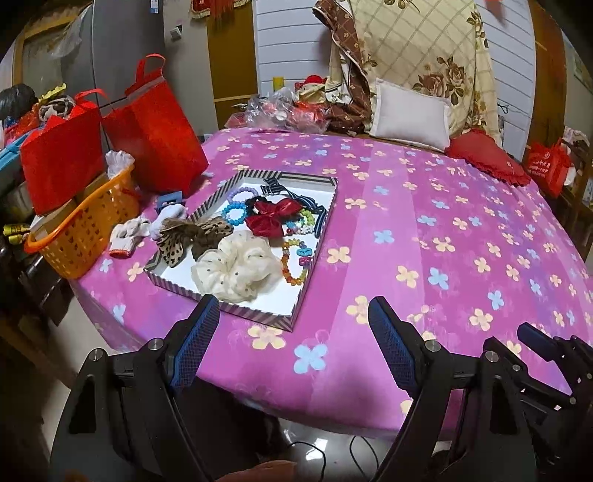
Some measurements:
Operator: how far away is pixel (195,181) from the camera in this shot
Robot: 55.4 centimeters.
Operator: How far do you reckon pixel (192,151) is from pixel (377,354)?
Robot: 51.7 centimeters.
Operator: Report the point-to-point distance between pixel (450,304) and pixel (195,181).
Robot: 61.6 centimeters.
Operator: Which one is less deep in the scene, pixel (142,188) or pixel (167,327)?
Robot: Pixel (167,327).
